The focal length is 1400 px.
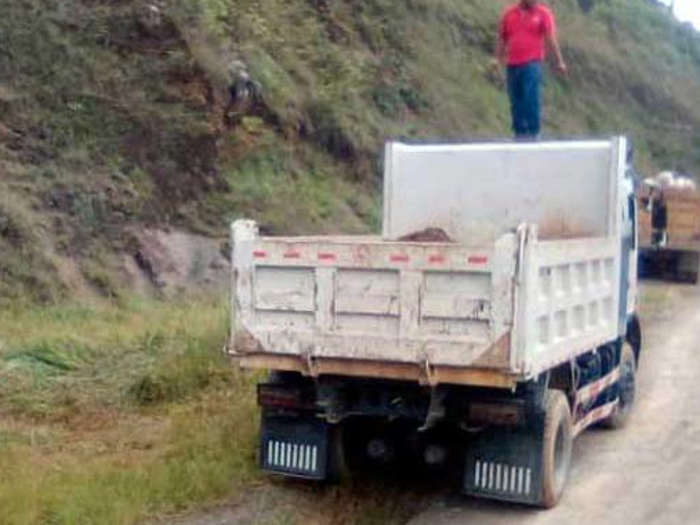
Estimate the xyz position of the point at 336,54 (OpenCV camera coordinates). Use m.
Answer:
(-0.29, -4.17, 28.23)

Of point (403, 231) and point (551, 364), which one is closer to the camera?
point (551, 364)

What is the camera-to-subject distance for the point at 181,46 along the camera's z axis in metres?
22.9

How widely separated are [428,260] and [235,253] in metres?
1.36

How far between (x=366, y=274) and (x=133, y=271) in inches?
426

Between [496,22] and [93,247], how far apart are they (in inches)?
888

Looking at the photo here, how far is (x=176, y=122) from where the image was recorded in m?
21.9

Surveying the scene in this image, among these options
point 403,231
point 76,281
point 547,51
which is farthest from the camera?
point 76,281

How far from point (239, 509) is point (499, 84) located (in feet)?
90.7

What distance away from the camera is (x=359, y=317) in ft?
29.5

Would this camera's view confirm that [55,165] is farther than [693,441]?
Yes

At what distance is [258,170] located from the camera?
22981 mm

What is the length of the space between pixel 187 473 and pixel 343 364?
5.23 feet

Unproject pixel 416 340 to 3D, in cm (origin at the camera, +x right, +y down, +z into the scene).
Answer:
(41, 49, 882)

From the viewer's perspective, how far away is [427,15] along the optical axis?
34.1 metres

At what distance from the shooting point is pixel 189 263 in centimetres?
2015

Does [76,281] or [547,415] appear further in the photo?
[76,281]

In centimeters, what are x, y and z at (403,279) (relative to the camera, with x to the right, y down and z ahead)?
(34, 11, 890)

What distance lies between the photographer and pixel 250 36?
2562 cm

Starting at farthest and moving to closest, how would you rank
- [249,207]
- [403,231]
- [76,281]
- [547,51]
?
[249,207], [76,281], [547,51], [403,231]

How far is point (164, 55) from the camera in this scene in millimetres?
22552

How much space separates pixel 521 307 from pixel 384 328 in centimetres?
88

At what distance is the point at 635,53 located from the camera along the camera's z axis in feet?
165
